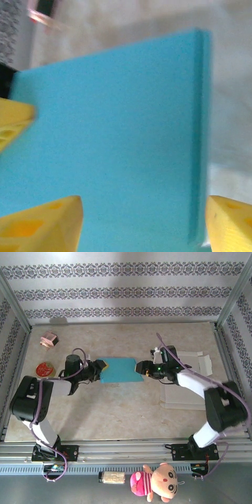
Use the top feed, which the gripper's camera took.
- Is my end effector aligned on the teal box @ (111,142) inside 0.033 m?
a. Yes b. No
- a. Yes
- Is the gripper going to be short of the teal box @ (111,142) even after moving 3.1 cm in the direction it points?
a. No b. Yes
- b. Yes
